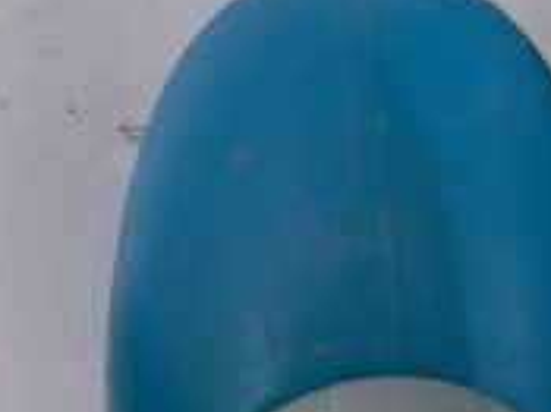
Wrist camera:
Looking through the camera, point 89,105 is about 21.7 centimeters away.
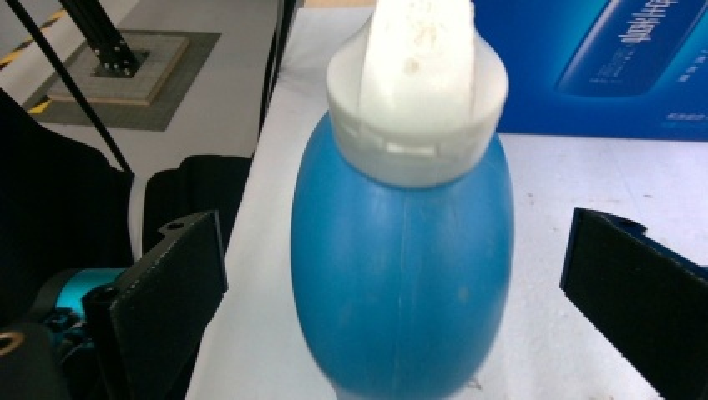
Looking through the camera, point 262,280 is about 24.1 centimeters away.
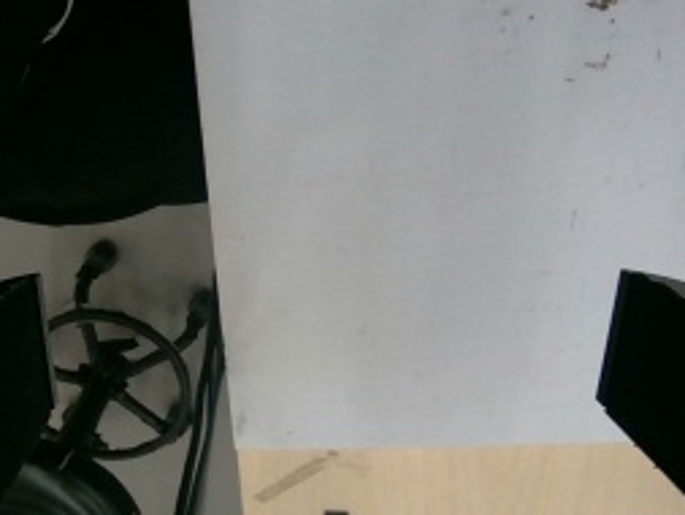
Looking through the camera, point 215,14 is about 34.0 centimeters away.
